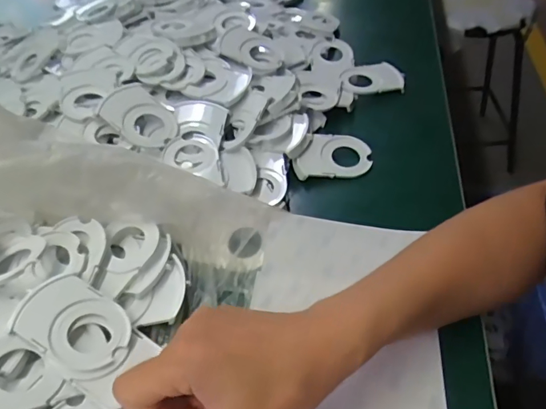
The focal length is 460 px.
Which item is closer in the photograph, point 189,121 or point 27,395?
point 27,395

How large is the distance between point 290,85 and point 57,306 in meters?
0.301

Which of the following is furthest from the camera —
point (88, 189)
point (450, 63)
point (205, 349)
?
point (450, 63)

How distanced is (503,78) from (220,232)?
135.8 centimetres

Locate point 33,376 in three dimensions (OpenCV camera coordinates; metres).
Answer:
(-0.159, 0.115, 0.309)

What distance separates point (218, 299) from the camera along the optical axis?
36.1 cm

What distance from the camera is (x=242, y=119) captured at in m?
0.470

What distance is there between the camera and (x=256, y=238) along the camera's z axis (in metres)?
0.393

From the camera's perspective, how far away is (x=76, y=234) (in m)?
0.372

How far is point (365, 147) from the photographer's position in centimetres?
46.8

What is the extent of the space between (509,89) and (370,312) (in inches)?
56.80

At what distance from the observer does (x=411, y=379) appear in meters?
0.300

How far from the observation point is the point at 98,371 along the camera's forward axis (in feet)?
1.019

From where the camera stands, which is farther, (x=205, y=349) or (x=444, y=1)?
(x=444, y=1)

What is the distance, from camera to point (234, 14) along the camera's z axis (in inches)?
22.17

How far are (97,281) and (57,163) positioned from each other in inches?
3.74

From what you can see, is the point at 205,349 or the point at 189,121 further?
the point at 189,121

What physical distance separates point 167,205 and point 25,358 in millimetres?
144

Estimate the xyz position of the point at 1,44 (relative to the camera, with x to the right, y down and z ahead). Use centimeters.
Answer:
(-41.9, -24.9, 72.1)

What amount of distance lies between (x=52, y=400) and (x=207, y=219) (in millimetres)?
167

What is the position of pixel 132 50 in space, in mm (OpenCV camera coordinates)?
(-155, -170, 512)

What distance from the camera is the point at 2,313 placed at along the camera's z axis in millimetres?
324

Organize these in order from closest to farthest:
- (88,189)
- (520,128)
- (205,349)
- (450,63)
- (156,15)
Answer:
(205,349) → (88,189) → (156,15) → (450,63) → (520,128)
